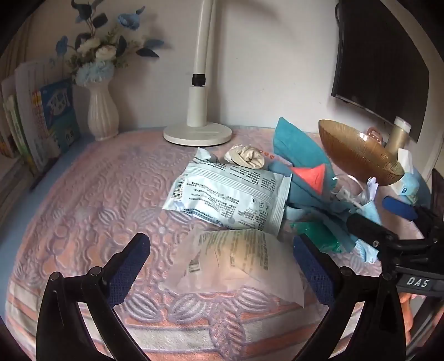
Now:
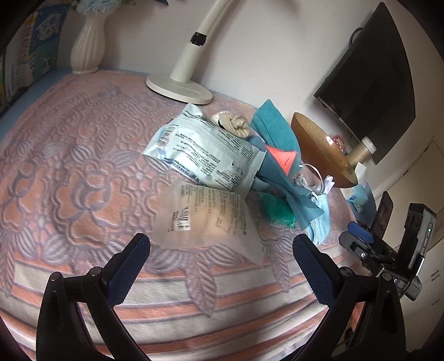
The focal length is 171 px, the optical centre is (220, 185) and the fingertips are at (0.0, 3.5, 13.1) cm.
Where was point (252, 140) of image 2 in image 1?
[274, 167]
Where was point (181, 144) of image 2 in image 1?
[195, 192]
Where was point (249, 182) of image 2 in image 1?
[279, 215]
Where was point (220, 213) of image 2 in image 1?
[230, 251]
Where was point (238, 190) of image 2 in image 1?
[267, 227]
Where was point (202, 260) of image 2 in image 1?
[229, 308]
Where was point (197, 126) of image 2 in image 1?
[206, 170]
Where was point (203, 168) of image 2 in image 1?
[223, 212]
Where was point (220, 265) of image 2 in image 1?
[250, 311]
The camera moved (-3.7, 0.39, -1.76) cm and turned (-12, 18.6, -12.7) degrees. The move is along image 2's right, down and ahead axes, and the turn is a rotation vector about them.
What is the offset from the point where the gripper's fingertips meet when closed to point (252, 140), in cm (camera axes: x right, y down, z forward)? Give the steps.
In image 1: (274, 167)
Lens distortion: small
Corrected for the turn = (274, 167) rotated by (12, -18.6, 12.7) degrees = (224, 138)
Shift in x = 224 - 252 = -28 px
Pixels from centre = 224 - 220 = 4 px
Depth = (focal length × move right - pixels from centre × move ahead) / shift = (171 × (-3.7) - 4 × (-1.76)) / (-28) = (-632.7 - (-7.04)) / (-28) = -625.66 / (-28) = 22.3 cm
Right of the camera ≈ 4.5 cm
Down from the camera ≈ -6.1 cm
Offset = (right, down, depth) - fingertips = (4.5, -6.1, 22.3) - (0.0, 3.5, 13.1) = (4.5, -9.6, 9.2) cm
Between the fingers? no
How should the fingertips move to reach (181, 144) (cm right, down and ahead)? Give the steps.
In image 1: (195, 192)
Lens distortion: small
Corrected for the turn = (195, 192) rotated by (12, -18.6, 12.7) degrees = (136, 141)
Shift in x = 136 - 181 = -45 px
Pixels from centre = 136 - 220 = -84 px
Depth = (focal length × move right - pixels from centre × move ahead) / shift = (171 × (-3.7) - (-84) × (-1.76)) / (-45) = (-632.7 - 147.84) / (-45) = -780.54 / (-45) = 17.3 cm
Right of the camera ≈ -4.1 cm
Down from the camera ≈ -4.4 cm
Offset = (right, down, depth) - fingertips = (-4.1, -4.4, 17.3) - (0.0, 3.5, 13.1) = (-4.1, -7.9, 4.2) cm
Between the fingers? no
